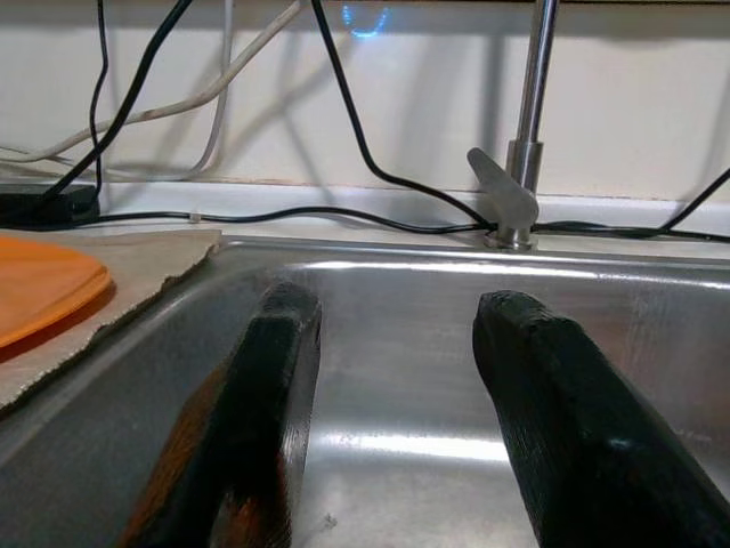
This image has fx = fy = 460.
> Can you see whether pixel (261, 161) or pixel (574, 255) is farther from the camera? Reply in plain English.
Comparing pixel (574, 255) and pixel (261, 161), the more distant object is pixel (261, 161).
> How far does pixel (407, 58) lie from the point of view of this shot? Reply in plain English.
The distance from the camera to pixel (407, 58) is 0.412 m.
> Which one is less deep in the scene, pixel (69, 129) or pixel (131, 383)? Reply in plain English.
Looking at pixel (69, 129) and pixel (131, 383), the camera sits closer to pixel (131, 383).
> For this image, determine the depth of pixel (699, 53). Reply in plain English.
The distance between the lens and pixel (699, 53) is 0.392 m.
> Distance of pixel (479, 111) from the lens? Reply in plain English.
Measured from the camera, pixel (479, 111) is 0.422 m away.
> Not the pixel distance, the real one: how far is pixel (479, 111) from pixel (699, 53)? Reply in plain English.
The estimated distance from pixel (699, 53) to pixel (479, 111) is 0.188 m.
